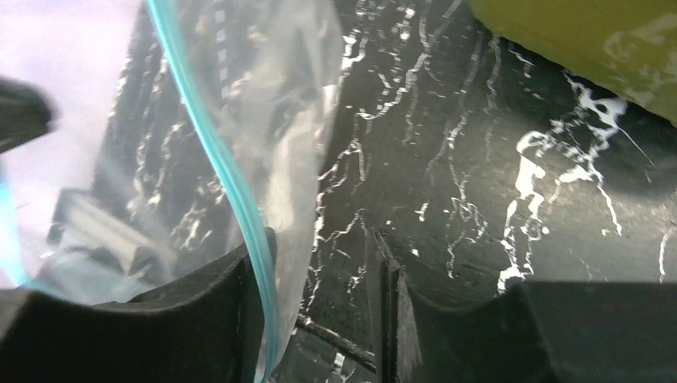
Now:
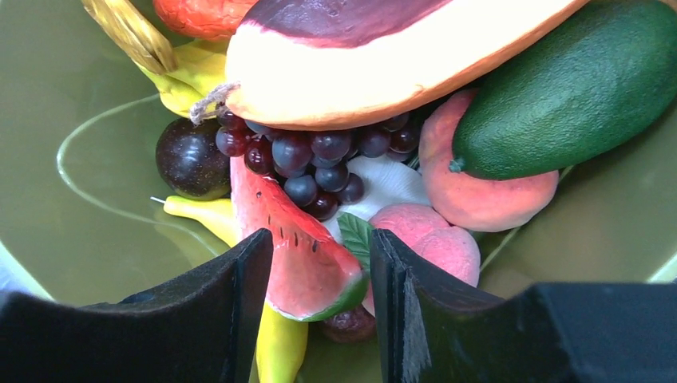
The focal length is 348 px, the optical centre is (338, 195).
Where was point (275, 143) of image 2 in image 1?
out of view
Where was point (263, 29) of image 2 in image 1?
out of view
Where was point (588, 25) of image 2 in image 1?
out of view
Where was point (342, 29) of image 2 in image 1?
out of view
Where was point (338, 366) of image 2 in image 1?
out of view
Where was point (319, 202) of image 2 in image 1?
out of view
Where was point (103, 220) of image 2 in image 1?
out of view
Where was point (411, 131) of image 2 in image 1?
out of view
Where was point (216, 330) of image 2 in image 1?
on the gripper
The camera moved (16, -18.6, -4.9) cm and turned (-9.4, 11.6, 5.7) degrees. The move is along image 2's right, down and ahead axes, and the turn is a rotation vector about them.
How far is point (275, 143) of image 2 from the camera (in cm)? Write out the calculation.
Same point in image 1: out of view, so can't triangulate
Estimated depth ≈ 17.6 cm
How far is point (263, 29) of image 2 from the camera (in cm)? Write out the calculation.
Same point in image 1: out of view, so can't triangulate
Estimated depth ≈ 14.1 cm
